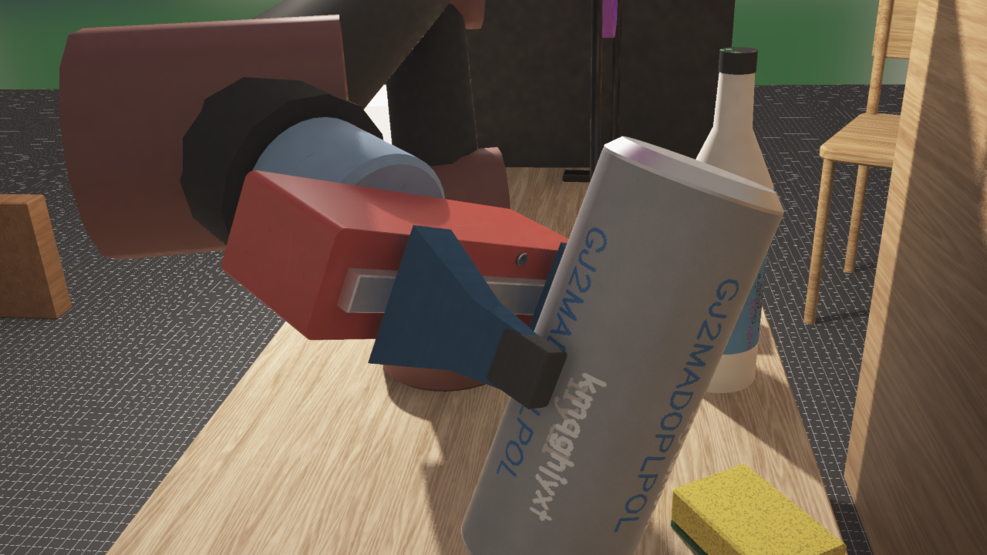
The distance between the lens and the surface at x=316, y=42 is 369 mm.
The surface at x=784, y=234 sits 2800 mm from the camera.
Going straight from the can at x=626, y=351 to the surface at x=243, y=398 covers 649 mm.
